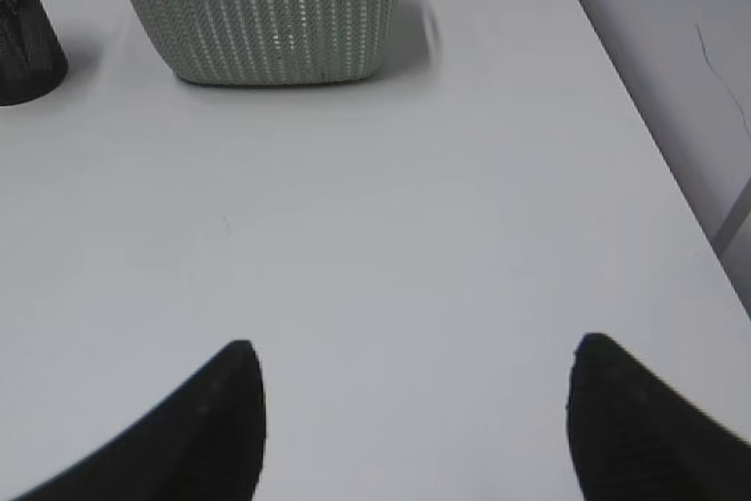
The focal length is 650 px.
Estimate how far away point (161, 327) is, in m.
0.374
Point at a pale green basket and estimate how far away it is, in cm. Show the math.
Position in the image: (229, 21)
Edge pixels: (141, 21), (391, 21)
Apparent size = 391 - 141 = 250 px
Actual size ≈ 17.5 cm
Depth = focal length · actual size / apparent size = 650 · 17.5 / 250 = 45.5 cm
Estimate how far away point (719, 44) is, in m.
0.424
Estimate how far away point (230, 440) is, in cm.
10.0
